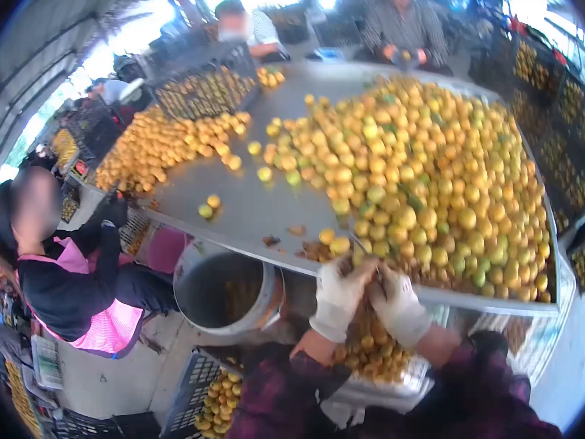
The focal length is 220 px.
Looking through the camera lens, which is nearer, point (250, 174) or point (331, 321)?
point (331, 321)

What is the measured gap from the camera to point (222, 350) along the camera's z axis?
24.43 inches

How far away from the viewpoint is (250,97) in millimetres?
994

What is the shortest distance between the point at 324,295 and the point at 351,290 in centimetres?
4.3

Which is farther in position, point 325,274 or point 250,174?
point 250,174

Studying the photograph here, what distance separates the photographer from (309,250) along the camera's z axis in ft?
1.705

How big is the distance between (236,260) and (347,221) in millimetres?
469

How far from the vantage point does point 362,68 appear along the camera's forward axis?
0.950 metres

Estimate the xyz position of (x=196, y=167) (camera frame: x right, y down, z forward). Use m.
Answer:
(-0.389, -0.211, 0.836)

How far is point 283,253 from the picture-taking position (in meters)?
0.529

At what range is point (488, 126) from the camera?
1.482 ft

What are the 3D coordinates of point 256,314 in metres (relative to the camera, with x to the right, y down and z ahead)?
(-0.092, 0.243, 0.536)

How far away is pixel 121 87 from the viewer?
1.955m

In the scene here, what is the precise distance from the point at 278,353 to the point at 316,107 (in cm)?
82.2

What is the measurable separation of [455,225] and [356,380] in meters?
0.502

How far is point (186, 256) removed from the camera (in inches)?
25.59

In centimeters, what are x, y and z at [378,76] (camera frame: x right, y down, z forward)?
(41.8, -69.4, 86.9)

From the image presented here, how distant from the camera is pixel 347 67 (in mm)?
1013

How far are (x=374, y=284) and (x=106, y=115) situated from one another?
120.02 inches

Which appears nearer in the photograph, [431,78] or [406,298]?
[406,298]

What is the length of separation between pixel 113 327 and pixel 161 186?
0.593 m
